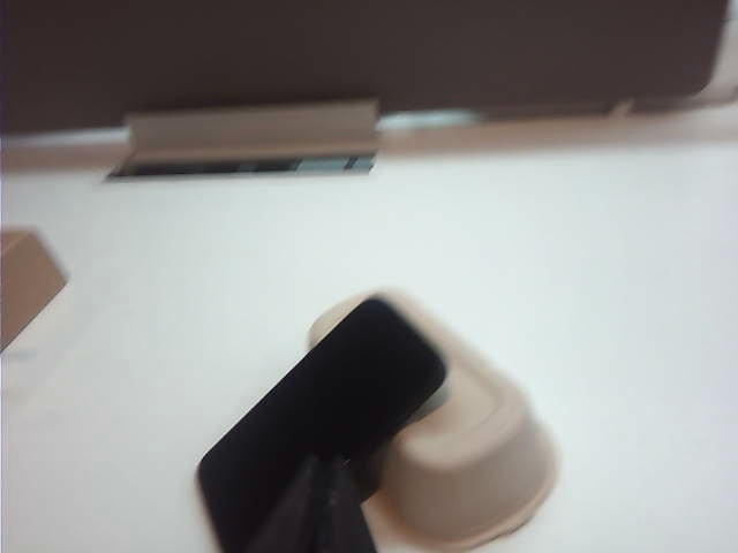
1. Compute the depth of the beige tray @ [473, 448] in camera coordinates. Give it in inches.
10.7
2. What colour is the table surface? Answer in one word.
white
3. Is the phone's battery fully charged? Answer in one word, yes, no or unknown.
unknown
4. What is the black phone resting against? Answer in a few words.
a beige tray
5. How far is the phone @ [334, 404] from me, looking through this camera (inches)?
11.8
